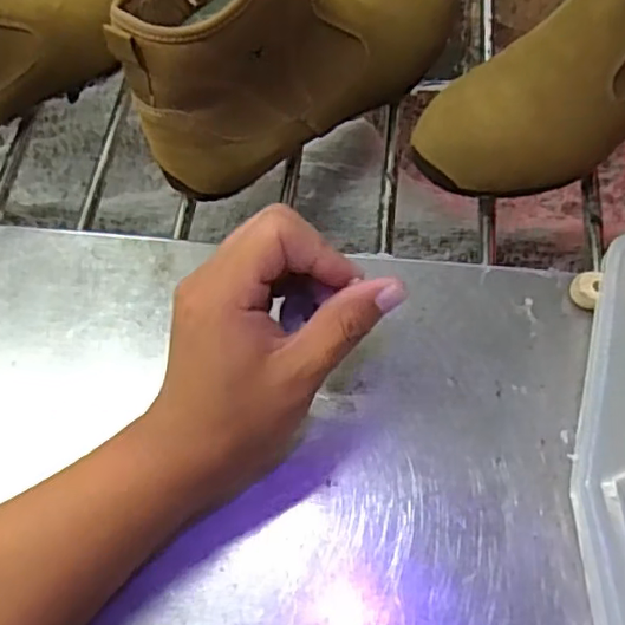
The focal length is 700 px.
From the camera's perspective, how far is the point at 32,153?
731mm

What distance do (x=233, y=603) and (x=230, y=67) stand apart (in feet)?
0.96

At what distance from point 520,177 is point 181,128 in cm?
21.7

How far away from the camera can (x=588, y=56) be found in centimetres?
44.2

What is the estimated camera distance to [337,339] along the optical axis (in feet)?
0.97

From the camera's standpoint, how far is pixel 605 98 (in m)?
0.45

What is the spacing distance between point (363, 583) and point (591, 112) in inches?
12.65

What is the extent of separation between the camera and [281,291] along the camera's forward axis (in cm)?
34.8

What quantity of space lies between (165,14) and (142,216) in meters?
0.23

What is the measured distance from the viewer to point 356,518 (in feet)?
1.21

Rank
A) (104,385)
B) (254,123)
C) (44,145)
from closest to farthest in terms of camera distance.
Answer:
(104,385), (254,123), (44,145)

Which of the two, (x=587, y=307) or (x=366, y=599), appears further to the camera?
(x=587, y=307)

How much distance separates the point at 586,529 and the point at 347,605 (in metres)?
0.12

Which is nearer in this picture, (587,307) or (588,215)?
(587,307)

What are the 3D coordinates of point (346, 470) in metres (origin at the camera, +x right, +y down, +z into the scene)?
(0.018, 0.084, 0.377)

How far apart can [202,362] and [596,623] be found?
8.82 inches

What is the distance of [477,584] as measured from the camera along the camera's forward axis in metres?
0.35

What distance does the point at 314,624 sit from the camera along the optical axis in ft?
1.14

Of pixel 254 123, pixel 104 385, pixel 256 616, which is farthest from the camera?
pixel 254 123

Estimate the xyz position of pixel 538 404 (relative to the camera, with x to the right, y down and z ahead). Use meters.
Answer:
(0.124, 0.050, 0.390)

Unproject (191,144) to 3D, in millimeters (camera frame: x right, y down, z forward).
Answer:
(-77, -107, 440)

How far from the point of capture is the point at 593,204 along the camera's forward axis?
484 mm
